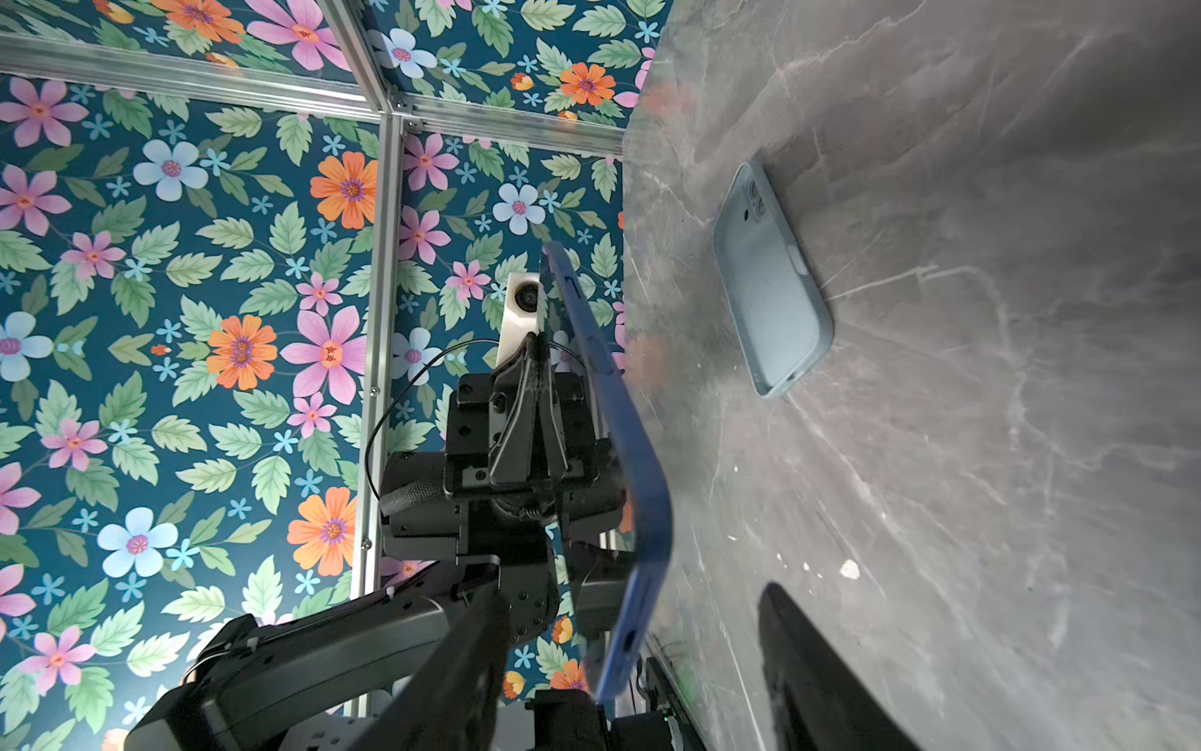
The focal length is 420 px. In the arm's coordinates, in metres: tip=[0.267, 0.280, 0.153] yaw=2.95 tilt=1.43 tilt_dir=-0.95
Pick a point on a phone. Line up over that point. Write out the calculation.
Phone: at (644, 556)
Spot straight below the gripper: (1093, 572)
Offset right in the picture ≈ 0.019 m, after correcting for the viewing angle (in raw pixels, the point is left of the landing spot)
Offset up in the picture ≈ 0.012 m
Picture right, in the arm's axes = (cos(yaw), sin(yaw)) = (cos(2.95), sin(2.95)) = (-0.982, 0.190)
Picture up, in the arm's axes = (-sin(yaw), cos(yaw)) = (-0.190, -0.982)
Move = offset right * picture right + offset up * picture up = 0.019 * (-0.982, 0.190) + 0.012 * (-0.190, -0.982) = (-0.021, -0.008) m
Target = tip + move = (0.267, 0.280) + (-0.021, -0.008) = (0.246, 0.272) m
Distance to move = sqrt((-0.021)^2 + (-0.008)^2) = 0.022 m
Lined up to begin with (within 0.02 m)? 0.022 >= 0.02, so no
